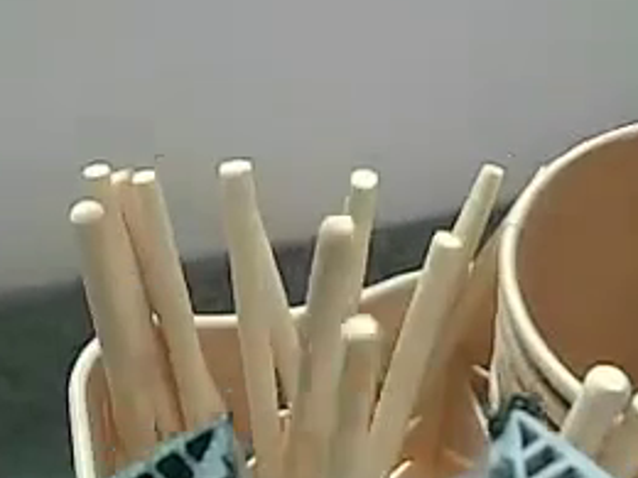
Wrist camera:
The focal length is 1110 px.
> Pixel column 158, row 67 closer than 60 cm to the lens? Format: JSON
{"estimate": true}
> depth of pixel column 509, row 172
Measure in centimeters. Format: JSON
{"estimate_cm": 44.9}
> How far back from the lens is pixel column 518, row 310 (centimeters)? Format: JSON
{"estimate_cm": 16.7}
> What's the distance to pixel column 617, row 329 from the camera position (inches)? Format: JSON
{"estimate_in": 8.7}
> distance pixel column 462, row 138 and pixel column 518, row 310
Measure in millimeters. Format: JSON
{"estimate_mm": 266}
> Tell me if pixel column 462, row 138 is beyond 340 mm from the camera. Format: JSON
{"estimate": true}
